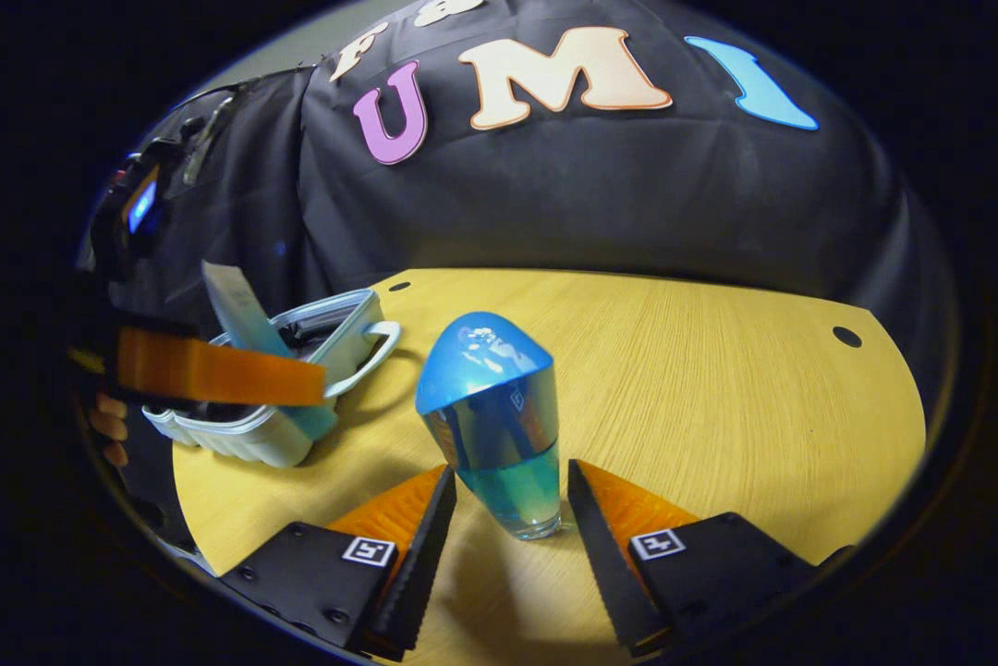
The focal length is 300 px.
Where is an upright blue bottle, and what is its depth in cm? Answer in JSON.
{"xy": [496, 416], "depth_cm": 7.7}
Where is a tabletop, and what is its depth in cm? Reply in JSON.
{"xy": [704, 399], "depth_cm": 20.4}
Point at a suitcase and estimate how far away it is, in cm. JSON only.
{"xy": [288, 435], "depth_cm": 19.4}
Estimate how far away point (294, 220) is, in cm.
81.0
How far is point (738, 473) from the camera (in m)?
0.134
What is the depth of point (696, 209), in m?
0.368
